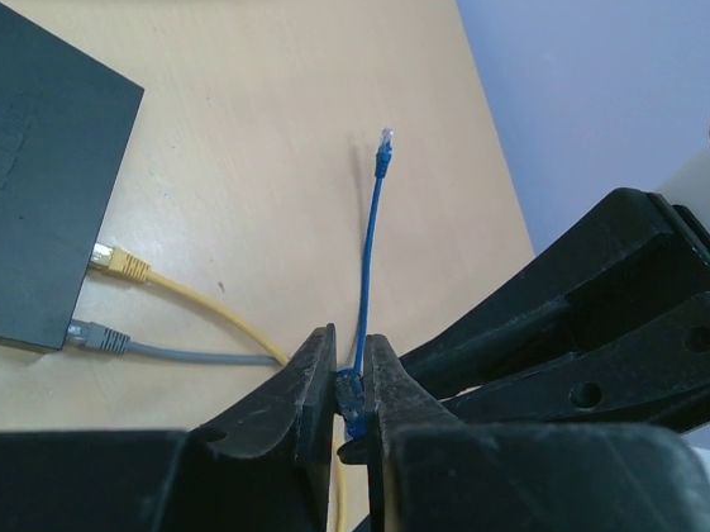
(1) From this vantage point, how far off is the surface at (423, 138) (cm)?
Solution: 55.4
(2) Check which of the surface at (315, 177) and the surface at (85, 60) is farther from the camera.
Solution: surface at (315, 177)
(3) Camera-wise, the surface at (23, 113) or the surface at (492, 210), which is closer?
Solution: surface at (23, 113)
